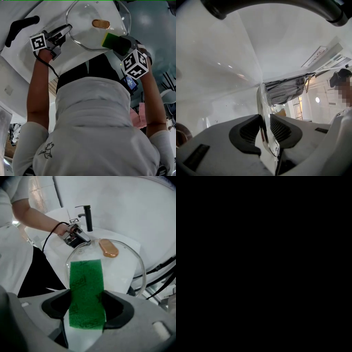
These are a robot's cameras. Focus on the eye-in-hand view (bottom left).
Query: Depth of the green sponge located at <85, 285> from the viewer, in centimeters?
Result: 9 cm
Query: I need to know which is nearer the camera, the spot at pixel <122, 247> or the lid located at <120, 268>.
Result: the lid located at <120, 268>
Query: ok so the spot at pixel <128, 269> and the spot at pixel <49, 261>, which one is further away from the camera in this shot
Result: the spot at pixel <49, 261>
Query: Can you tell how far the spot at pixel <75, 254> is from the camera, in centimeters?
Result: 23 cm
Query: Which is the more distant of the spot at pixel <81, 216> and the spot at pixel <95, 283>?
Result: the spot at pixel <81, 216>
Query: Camera-to-spot at pixel <108, 219> range, in centimeters?
Result: 27 cm
